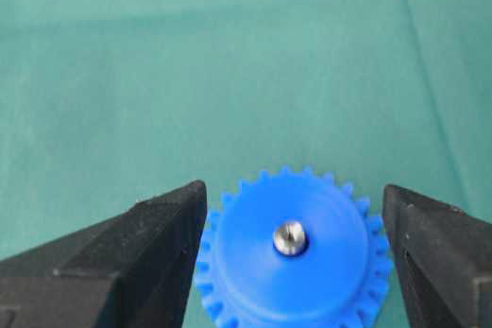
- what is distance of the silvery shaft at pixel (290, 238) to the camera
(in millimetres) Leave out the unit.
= 228
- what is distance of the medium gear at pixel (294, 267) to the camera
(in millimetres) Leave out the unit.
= 226
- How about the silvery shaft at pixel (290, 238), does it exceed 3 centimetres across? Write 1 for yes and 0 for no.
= 0
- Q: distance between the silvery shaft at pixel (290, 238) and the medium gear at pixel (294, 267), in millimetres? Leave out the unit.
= 11
